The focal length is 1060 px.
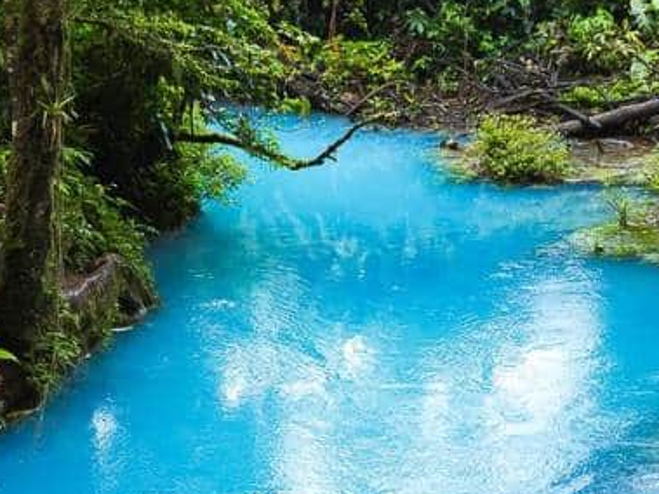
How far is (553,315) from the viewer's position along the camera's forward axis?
740 cm

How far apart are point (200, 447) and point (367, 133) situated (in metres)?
8.64

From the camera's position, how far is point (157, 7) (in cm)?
744

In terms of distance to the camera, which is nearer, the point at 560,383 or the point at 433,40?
the point at 560,383

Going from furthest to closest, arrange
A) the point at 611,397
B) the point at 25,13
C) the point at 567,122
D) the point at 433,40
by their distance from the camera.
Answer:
the point at 433,40
the point at 567,122
the point at 611,397
the point at 25,13

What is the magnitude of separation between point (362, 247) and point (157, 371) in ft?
10.4

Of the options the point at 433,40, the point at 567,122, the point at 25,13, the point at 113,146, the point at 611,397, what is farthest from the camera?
the point at 433,40

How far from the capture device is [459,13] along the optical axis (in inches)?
606

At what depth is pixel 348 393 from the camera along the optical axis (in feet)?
20.4

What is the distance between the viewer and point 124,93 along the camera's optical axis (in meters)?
7.79

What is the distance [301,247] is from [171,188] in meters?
1.23

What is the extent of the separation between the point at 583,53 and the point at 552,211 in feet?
16.8

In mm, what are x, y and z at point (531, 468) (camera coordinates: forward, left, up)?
(5335, -999, -1104)

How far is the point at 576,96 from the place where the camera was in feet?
43.7

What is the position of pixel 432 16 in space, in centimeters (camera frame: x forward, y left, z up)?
(1571, -147, 334)

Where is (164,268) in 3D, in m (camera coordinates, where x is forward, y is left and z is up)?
(8.37, 1.31, -0.17)

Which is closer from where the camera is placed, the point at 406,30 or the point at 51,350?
the point at 51,350

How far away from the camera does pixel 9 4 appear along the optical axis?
5.43 meters

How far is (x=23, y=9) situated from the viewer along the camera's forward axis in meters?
5.06

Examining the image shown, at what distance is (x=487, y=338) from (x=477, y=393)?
2.85ft

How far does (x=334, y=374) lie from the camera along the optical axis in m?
6.52

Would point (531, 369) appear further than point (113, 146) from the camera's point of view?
No

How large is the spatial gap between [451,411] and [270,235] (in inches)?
152
